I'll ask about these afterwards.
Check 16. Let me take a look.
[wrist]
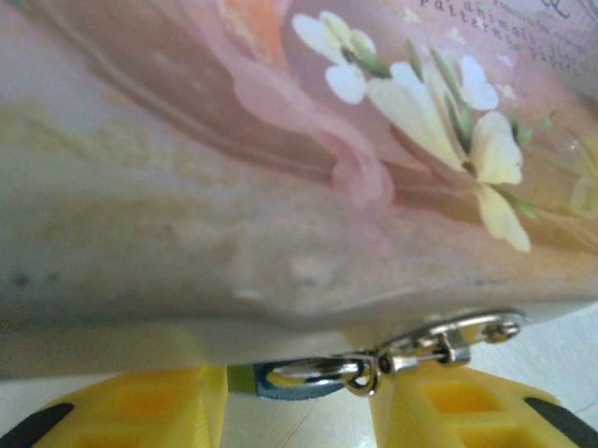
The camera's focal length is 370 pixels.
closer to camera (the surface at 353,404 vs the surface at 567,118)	the surface at 567,118
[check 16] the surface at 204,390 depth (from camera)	3 inches
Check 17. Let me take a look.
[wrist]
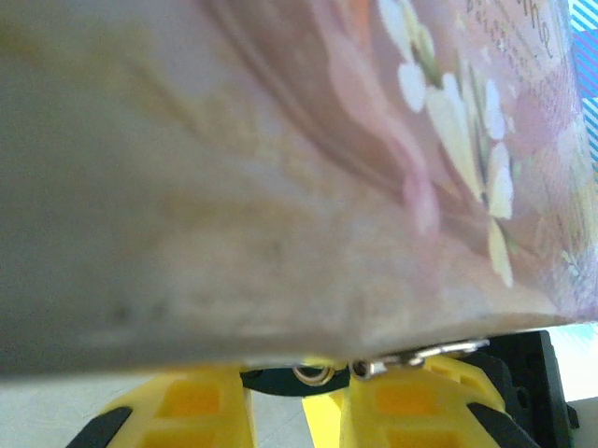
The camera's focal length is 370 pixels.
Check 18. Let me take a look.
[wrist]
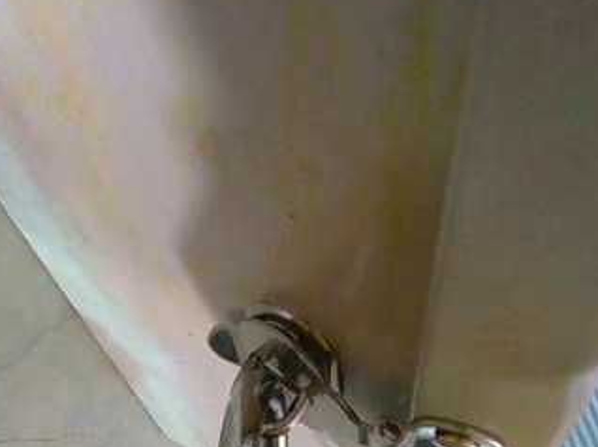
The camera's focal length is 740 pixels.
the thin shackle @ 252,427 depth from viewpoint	3 inches
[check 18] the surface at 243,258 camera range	3 inches
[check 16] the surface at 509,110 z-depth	2 inches
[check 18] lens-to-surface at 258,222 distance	3 inches
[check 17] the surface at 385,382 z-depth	3 inches
